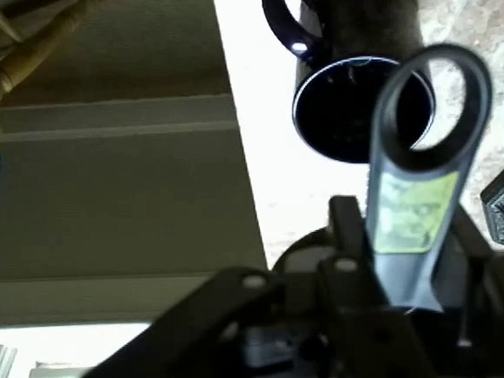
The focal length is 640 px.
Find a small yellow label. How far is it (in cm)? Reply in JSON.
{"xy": [412, 198], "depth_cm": 13.7}
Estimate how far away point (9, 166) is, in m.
1.131
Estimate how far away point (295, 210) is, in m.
0.574
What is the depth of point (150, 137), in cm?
114.7
